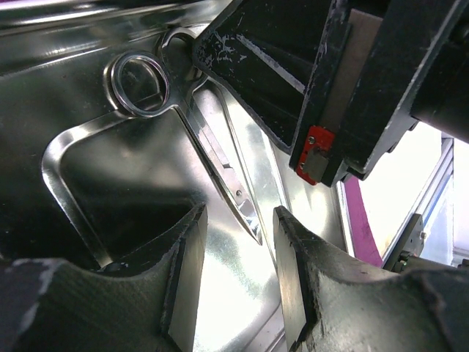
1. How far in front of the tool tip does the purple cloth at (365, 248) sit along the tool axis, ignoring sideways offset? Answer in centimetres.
5.5 cm.
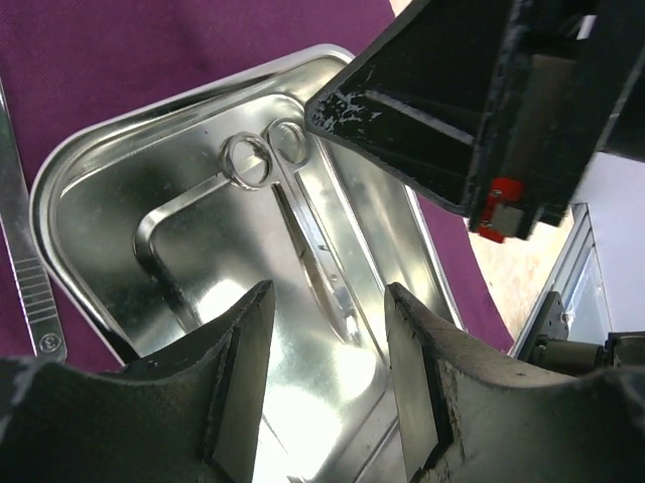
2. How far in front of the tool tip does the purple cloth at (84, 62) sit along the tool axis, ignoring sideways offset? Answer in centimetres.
6.4 cm.
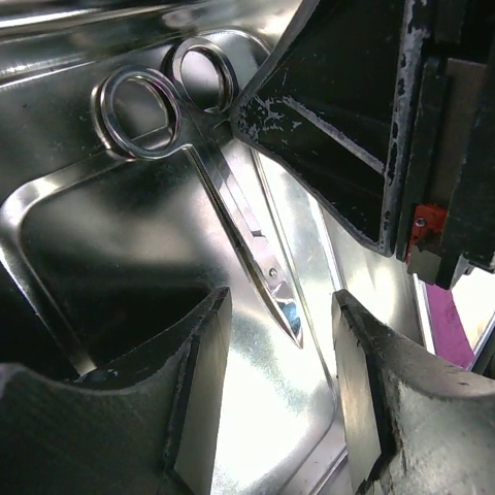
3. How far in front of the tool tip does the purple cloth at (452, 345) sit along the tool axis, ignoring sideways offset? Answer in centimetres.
6.1 cm.
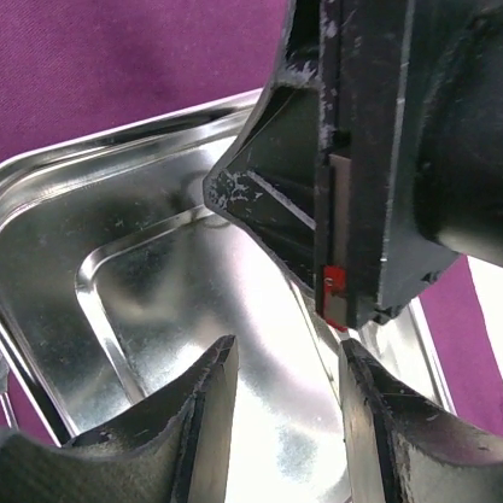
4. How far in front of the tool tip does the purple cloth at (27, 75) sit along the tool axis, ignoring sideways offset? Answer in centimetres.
8.6 cm.
